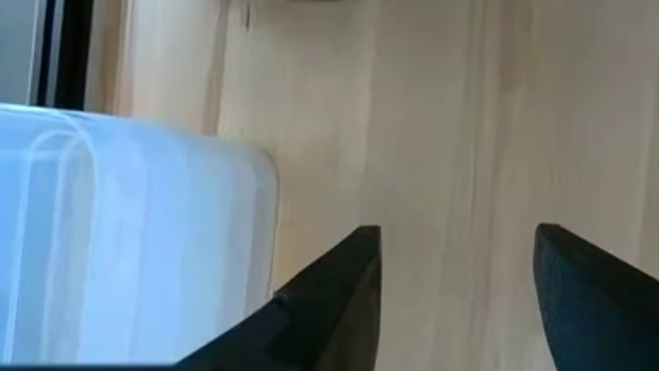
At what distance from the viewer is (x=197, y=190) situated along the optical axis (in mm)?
246

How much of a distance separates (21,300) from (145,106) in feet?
0.44

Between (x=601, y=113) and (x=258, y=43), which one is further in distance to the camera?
(x=258, y=43)

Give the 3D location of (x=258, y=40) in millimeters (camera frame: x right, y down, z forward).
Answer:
(-37, -79, 304)

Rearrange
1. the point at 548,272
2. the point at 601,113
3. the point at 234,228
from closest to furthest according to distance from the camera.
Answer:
the point at 548,272 < the point at 601,113 < the point at 234,228

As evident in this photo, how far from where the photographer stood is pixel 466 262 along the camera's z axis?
0.26 m

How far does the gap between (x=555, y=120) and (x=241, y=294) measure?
0.581 feet

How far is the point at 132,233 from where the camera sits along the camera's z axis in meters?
0.23

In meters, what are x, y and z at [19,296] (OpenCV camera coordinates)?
(-0.177, 0.063, 0.352)

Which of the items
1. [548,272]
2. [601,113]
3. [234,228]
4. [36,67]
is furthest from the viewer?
[36,67]

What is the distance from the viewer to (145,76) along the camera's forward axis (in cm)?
33.5

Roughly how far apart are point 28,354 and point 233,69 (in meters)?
0.20

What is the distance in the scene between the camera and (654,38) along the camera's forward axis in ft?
0.73

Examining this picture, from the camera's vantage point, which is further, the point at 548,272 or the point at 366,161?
the point at 366,161

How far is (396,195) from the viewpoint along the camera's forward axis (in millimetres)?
276

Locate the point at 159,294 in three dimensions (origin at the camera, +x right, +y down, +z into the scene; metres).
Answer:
(-0.067, 0.044, 0.239)

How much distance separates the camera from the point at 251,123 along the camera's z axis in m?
0.31

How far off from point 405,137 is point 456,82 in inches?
1.46

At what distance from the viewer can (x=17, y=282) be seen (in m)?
0.35

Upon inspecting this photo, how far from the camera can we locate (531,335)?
252 mm

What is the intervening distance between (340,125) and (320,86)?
24mm

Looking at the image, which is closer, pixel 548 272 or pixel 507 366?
pixel 548 272

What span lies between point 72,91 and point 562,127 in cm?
28.2
